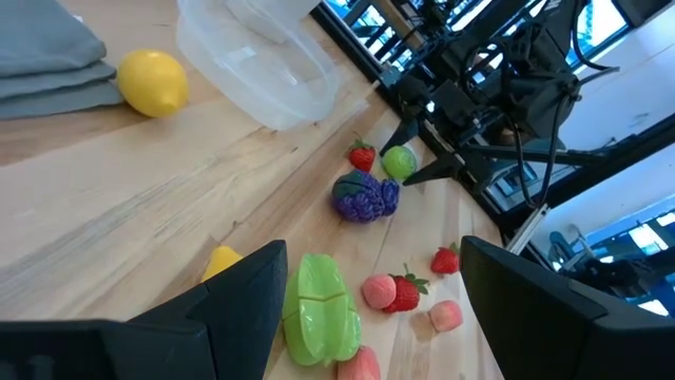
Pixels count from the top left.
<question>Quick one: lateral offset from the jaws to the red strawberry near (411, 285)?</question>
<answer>The left-right offset of the red strawberry near (411, 285) with respect to the end effector is 5.5 cm to the right.</answer>
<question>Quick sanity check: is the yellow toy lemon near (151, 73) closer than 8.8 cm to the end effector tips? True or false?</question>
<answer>false</answer>
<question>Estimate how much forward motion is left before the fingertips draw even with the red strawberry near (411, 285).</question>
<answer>Projected onto the approach axis, the distance from the fingertips to the red strawberry near (411, 285) comes to 17.2 cm.</answer>
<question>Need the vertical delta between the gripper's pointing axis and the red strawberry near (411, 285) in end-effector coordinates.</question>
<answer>In the gripper's frame, the red strawberry near (411, 285) sits relative to its pointing line, up or down, at 13.2 cm down.</answer>
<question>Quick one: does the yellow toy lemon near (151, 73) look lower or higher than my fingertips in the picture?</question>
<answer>In the picture, the yellow toy lemon near (151, 73) appears higher than the fingertips.</answer>
